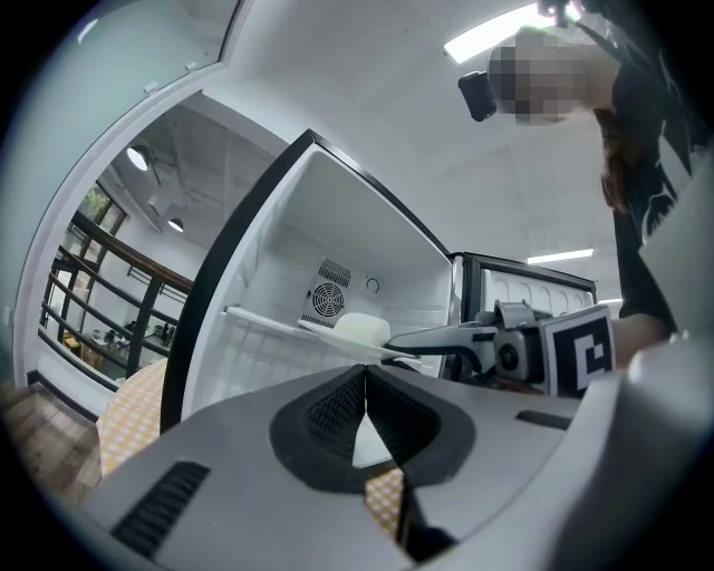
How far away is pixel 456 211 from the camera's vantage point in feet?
8.728

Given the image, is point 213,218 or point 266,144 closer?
point 266,144

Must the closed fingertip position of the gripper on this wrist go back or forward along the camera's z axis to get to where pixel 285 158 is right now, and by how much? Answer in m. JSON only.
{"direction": "forward", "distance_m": 0.056}

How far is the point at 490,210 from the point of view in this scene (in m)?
2.427

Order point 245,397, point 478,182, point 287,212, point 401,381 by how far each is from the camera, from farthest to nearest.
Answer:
point 478,182 → point 287,212 → point 401,381 → point 245,397

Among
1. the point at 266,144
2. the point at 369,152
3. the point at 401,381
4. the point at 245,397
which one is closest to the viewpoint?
the point at 245,397

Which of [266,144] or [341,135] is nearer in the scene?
[266,144]

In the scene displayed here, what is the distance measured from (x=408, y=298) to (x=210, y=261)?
410 millimetres

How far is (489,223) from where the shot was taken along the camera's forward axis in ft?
8.647

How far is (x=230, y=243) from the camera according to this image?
0.427 feet

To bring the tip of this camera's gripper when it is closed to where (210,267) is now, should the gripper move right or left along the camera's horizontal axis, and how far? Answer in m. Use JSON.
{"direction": "left", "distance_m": 0.137}

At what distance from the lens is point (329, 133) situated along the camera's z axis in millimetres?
1332

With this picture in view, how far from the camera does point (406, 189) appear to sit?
196.6 centimetres

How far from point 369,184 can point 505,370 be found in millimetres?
280

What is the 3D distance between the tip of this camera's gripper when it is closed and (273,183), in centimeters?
20.0

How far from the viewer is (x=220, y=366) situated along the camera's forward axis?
24.9 cm

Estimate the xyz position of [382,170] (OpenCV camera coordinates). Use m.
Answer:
(0.268, -1.338, 1.723)

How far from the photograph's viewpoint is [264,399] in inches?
2.40

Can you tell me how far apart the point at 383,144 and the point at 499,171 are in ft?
5.974

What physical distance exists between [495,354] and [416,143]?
9.312 feet

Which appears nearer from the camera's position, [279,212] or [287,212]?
[279,212]

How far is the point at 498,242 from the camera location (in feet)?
9.318

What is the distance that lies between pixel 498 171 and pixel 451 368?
10.236 ft

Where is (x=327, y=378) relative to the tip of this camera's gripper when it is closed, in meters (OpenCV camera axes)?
(-0.025, -0.003, -0.026)

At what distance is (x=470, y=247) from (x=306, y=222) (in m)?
3.704

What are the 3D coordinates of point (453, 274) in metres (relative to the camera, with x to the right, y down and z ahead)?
(0.220, -0.024, 0.363)

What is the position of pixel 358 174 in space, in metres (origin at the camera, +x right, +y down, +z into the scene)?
(0.000, -0.171, 0.232)
